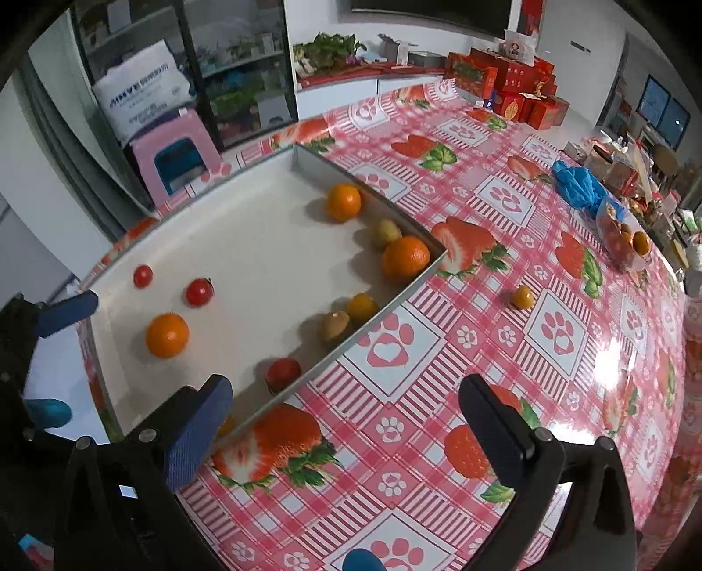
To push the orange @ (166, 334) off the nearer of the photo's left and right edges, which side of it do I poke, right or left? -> right
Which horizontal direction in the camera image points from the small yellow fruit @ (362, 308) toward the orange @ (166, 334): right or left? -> left
